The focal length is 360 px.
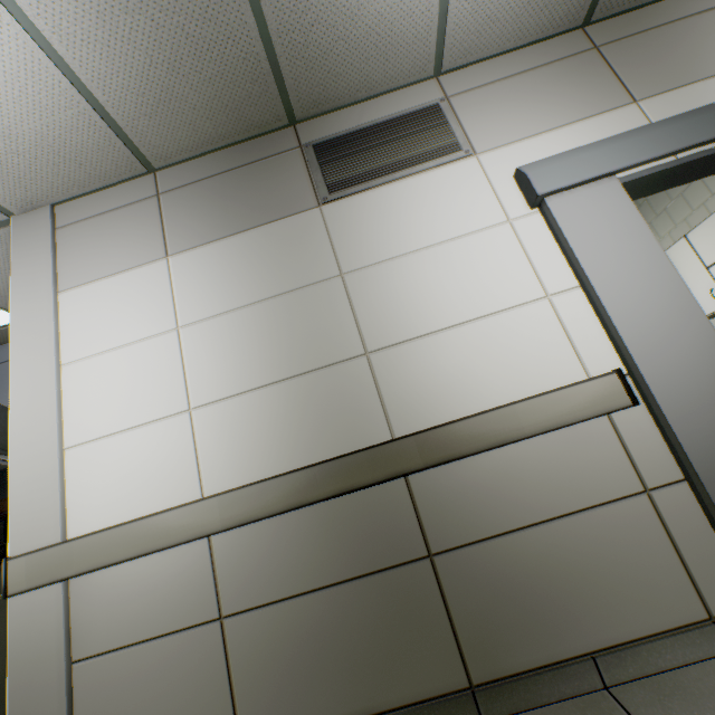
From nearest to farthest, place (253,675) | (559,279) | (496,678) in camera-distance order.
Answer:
(496,678)
(253,675)
(559,279)

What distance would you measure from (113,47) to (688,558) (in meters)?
3.52

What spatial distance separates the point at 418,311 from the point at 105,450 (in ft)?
6.08

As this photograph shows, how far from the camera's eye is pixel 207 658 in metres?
1.60

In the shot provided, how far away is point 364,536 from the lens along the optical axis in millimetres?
1667

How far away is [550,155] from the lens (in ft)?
6.95

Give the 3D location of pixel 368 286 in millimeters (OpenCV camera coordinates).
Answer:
(60, -401, 2020)

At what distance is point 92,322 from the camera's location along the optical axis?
217cm

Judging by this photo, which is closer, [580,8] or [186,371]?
[186,371]

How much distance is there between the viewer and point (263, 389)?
1923 millimetres

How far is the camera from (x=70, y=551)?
1.75 metres

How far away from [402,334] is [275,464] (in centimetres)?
94

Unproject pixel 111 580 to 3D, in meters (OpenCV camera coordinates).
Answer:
(-1.20, 1.09, 1.74)

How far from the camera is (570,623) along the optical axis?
4.88 ft

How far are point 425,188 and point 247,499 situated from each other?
2.00 metres

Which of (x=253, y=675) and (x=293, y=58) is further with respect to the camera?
(x=293, y=58)

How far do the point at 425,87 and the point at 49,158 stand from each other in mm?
2384

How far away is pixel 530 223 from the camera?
201cm

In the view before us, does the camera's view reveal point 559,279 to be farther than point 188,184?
No

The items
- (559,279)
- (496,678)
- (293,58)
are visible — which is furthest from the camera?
(293,58)

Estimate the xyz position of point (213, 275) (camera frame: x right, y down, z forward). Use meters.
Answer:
(-0.87, -0.50, 2.16)

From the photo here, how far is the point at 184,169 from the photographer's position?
2418mm

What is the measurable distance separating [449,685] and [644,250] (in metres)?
2.19
